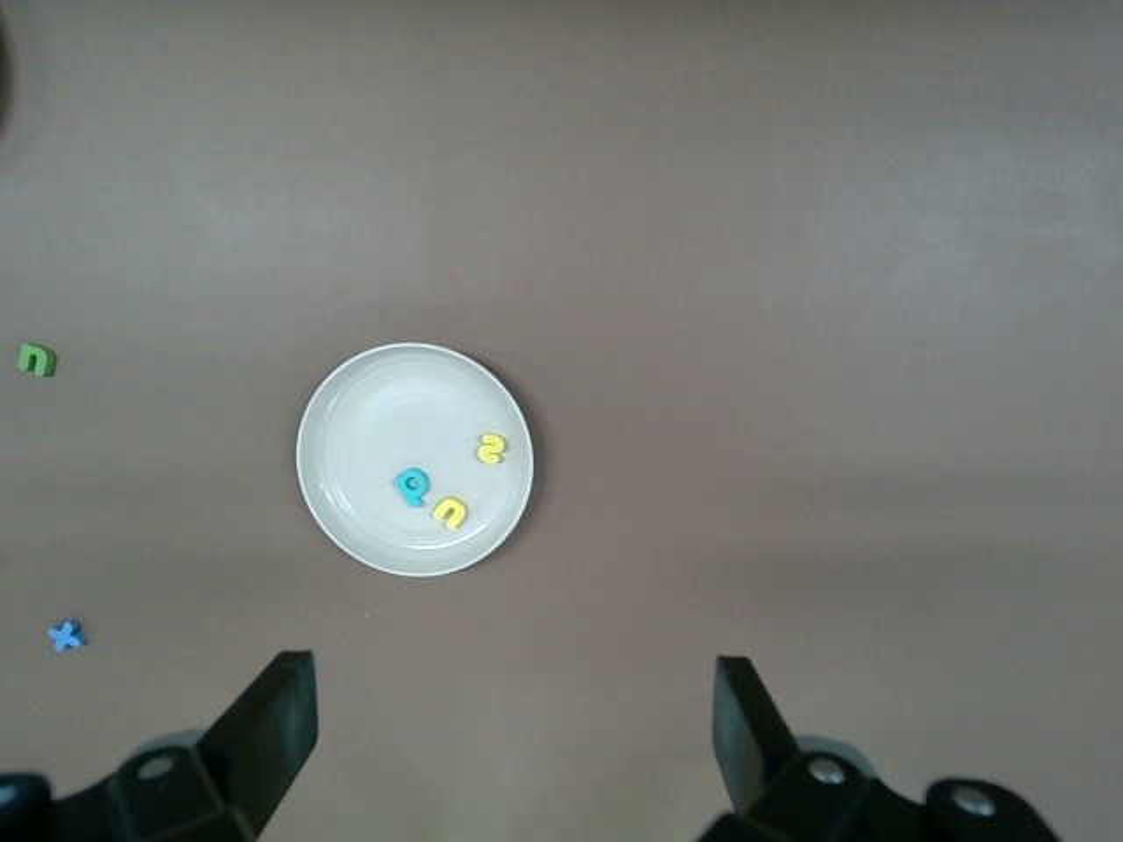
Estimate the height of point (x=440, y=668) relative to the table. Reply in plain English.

Measured up from the table, point (x=440, y=668) is at 0 mm.

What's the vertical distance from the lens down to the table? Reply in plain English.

The camera is 574 mm above the table.

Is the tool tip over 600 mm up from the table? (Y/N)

N

